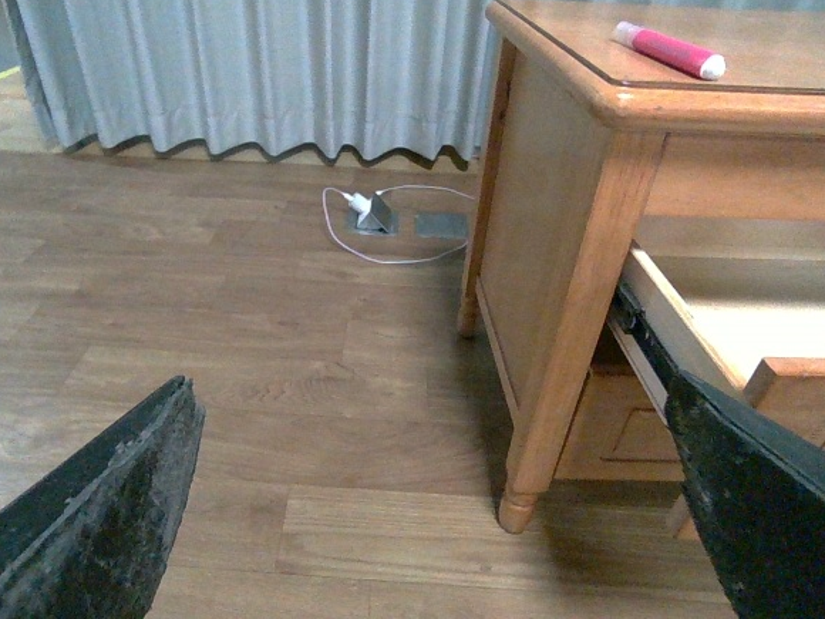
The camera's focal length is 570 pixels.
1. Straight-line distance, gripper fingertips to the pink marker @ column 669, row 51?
401 mm
